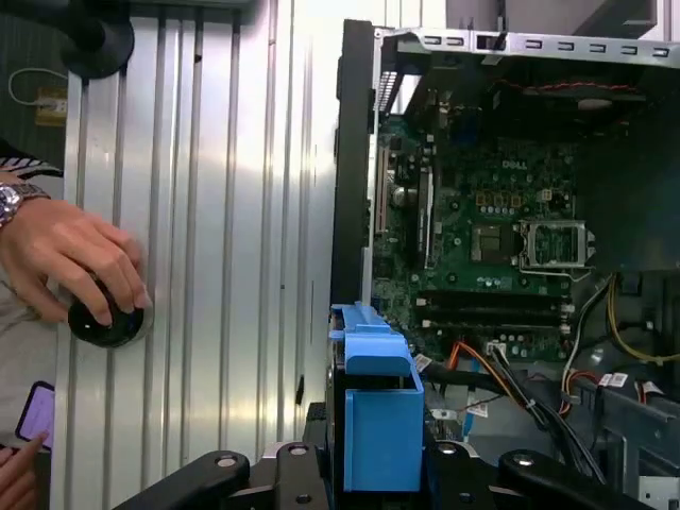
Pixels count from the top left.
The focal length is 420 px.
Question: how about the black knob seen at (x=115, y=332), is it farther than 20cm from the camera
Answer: Yep.

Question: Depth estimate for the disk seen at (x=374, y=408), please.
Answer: From the lens, the disk seen at (x=374, y=408) is about 11.1cm away.

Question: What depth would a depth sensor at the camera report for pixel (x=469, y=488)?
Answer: From where the picture was taken, pixel (x=469, y=488) is about 9.4cm away.

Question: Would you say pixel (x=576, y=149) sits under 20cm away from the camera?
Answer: Nope.

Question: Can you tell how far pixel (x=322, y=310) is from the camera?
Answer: Pixel (x=322, y=310) lies at roughly 44.8cm from the camera.

